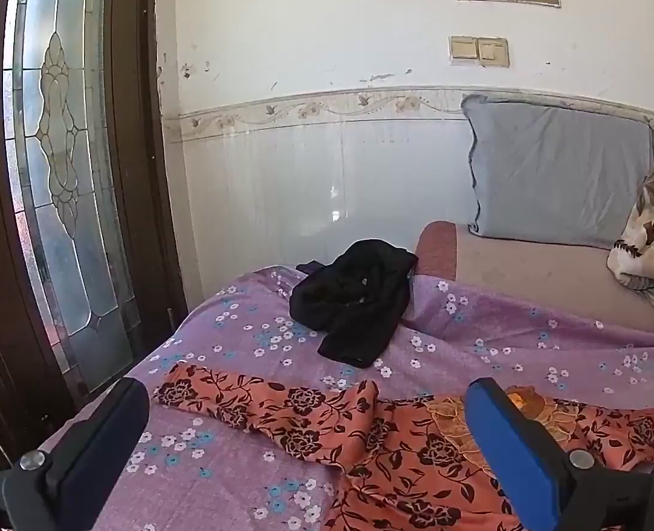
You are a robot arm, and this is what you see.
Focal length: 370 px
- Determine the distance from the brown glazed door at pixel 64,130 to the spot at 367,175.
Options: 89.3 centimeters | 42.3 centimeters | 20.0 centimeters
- 89.3 centimeters
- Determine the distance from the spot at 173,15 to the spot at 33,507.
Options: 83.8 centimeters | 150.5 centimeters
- 150.5 centimeters
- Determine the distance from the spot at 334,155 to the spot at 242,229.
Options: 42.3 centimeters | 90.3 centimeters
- 42.3 centimeters
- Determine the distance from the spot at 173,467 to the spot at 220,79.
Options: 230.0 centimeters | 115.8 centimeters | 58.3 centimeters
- 115.8 centimeters
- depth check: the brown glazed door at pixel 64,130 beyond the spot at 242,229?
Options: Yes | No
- No
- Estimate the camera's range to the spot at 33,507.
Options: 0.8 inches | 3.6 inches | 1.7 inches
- 1.7 inches
